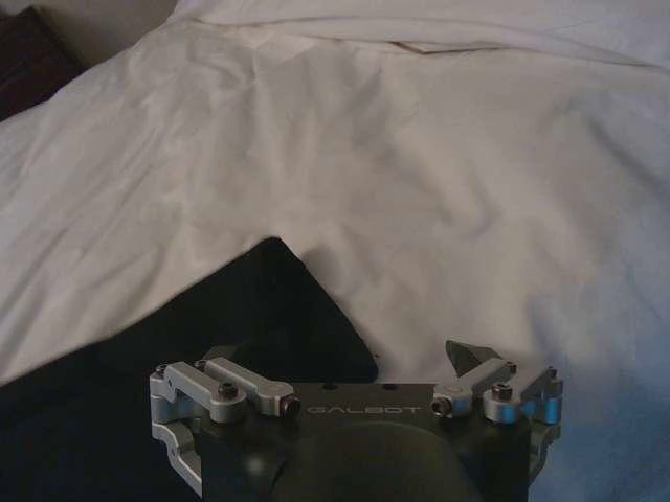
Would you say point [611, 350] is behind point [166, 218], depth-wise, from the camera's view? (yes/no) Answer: No
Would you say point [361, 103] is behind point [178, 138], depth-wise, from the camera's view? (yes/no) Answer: No
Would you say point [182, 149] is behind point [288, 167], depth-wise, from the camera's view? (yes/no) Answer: Yes
